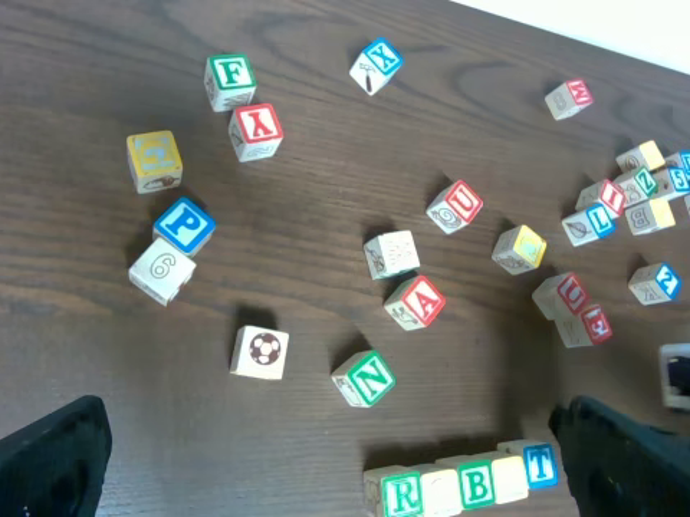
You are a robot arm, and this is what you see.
How far are the fingers' ends from the pale block near (x=262, y=343), in meters? Answer: 0.215 m
Looking at this frame, how far are the fingertips from the blue-marked block near (x=186, y=227), in meters? Answer: 0.237 m
Checking alignment with the yellow block near (x=153, y=152): does the arm go left or right? Answer: left
Robot, how far forward along the approach axis is the yellow block near (x=153, y=152) from your fingertips, in meters? Answer: 0.240 m
